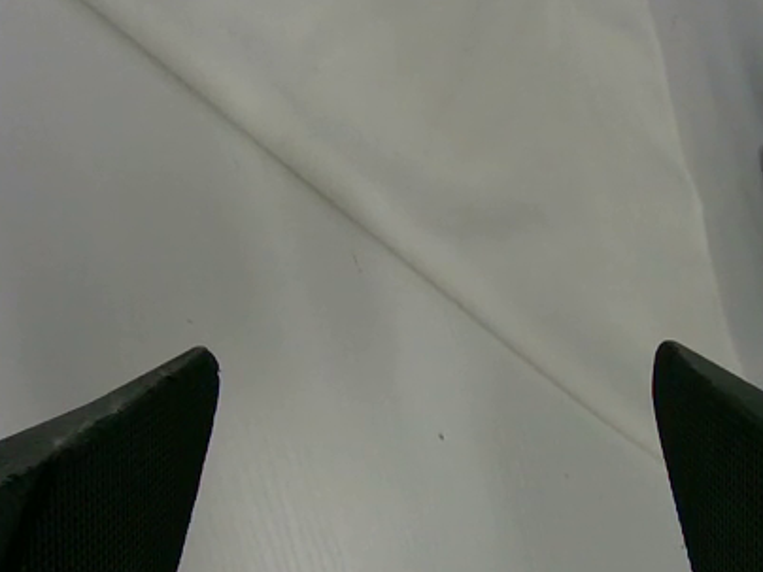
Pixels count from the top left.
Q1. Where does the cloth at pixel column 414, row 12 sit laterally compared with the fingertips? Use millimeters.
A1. Left: 9 mm

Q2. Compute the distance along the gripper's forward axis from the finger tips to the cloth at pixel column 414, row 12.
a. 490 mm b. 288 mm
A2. b. 288 mm

